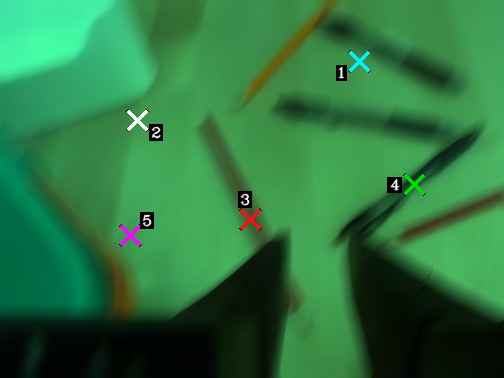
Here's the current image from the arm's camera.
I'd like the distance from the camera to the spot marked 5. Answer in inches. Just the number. 9.5
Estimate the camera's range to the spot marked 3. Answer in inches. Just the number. 9.2
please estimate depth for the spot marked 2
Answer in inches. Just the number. 11.3
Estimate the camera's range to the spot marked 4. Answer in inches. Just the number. 8.9
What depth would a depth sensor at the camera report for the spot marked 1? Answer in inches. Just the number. 11.3
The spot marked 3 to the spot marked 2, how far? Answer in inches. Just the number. 5.1
